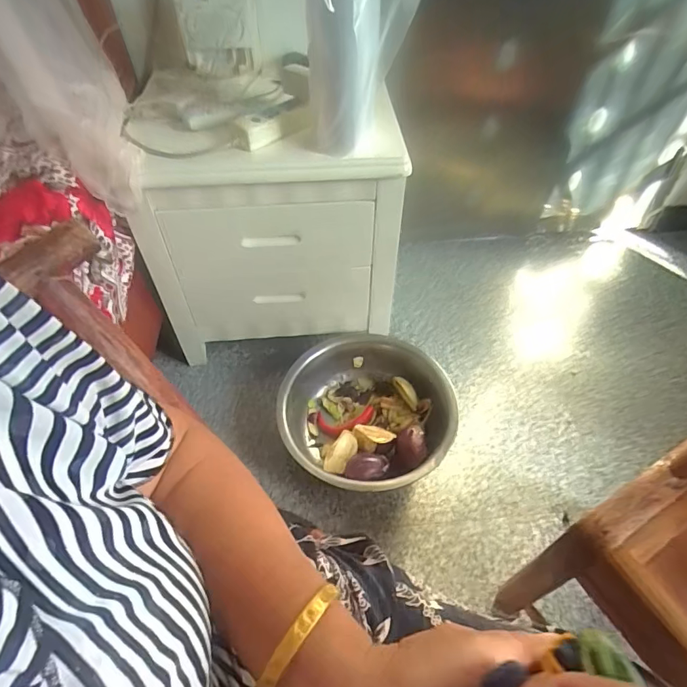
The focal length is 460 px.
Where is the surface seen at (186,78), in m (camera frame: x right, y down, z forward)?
(-0.291, -0.490, 0.849)

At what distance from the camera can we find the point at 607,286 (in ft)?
4.275

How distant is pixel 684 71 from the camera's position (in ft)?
3.721

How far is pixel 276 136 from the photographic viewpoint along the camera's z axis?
0.717 metres

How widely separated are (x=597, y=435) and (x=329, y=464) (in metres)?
0.575

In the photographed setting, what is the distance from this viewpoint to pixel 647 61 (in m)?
1.118

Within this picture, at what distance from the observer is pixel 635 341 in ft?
3.786

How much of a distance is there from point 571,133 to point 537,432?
821mm

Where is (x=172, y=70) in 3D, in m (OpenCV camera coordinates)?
(-0.314, -0.502, 0.843)

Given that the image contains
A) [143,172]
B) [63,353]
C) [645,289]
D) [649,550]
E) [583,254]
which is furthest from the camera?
[583,254]

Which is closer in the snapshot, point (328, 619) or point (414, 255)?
point (328, 619)

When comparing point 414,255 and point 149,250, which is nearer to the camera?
point 149,250

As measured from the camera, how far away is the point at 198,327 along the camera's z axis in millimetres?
957

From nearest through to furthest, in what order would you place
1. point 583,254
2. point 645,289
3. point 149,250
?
point 149,250, point 645,289, point 583,254

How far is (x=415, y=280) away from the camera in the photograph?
1.263 m

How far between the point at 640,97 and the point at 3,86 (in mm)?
1373

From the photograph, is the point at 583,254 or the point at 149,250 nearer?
the point at 149,250

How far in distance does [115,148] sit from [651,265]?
1.430 metres

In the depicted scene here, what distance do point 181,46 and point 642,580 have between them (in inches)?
40.85

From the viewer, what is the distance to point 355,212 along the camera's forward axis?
2.558 feet

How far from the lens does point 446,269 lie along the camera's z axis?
129.3 centimetres

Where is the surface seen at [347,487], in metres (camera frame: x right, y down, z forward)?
(0.007, 0.249, 0.794)

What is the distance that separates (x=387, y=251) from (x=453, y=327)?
0.382 m
